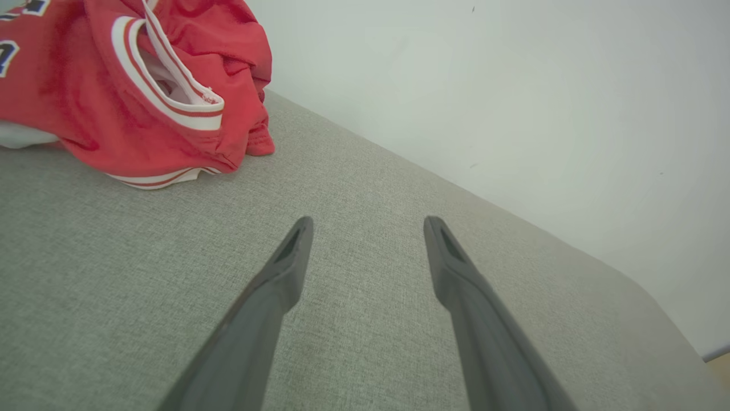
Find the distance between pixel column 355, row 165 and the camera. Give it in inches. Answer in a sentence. Pixel column 355, row 165 appears at a camera distance of 13.7 in.
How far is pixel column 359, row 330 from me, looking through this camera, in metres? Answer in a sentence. Pixel column 359, row 330 lies at roughly 0.195 m from the camera.
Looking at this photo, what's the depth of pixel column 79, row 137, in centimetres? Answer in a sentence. In camera coordinates, pixel column 79, row 137 has a depth of 16.9 cm.
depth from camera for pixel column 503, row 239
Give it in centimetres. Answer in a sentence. Measured from the camera, pixel column 503, row 239 is 38.0 cm away.
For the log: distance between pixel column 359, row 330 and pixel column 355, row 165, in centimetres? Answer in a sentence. Going straight from pixel column 359, row 330 to pixel column 355, row 165 covers 21.2 cm.
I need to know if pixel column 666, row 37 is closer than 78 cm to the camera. Yes
